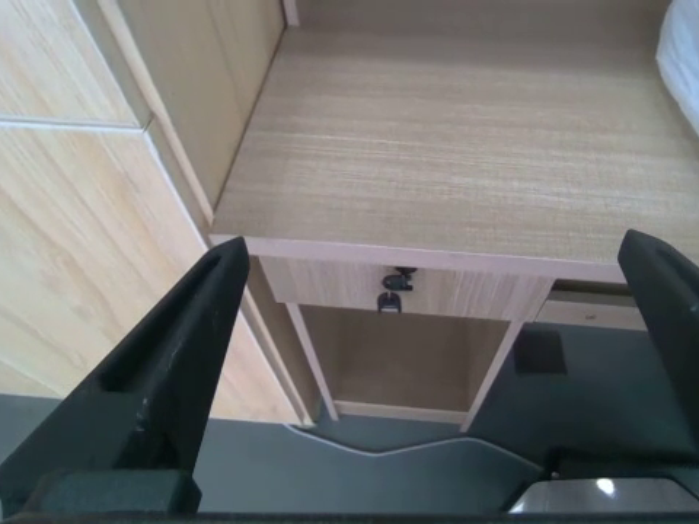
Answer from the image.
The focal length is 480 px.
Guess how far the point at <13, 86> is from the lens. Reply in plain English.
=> The point at <13, 86> is at a depth of 312 millimetres.
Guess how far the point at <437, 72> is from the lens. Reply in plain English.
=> The point at <437, 72> is at a depth of 526 millimetres.
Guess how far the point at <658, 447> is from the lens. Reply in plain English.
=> The point at <658, 447> is at a depth of 935 millimetres.
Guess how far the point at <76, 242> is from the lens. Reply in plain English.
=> The point at <76, 242> is at a depth of 458 millimetres.
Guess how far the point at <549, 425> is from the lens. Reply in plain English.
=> The point at <549, 425> is at a depth of 978 millimetres.
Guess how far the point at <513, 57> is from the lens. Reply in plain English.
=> The point at <513, 57> is at a depth of 539 millimetres.
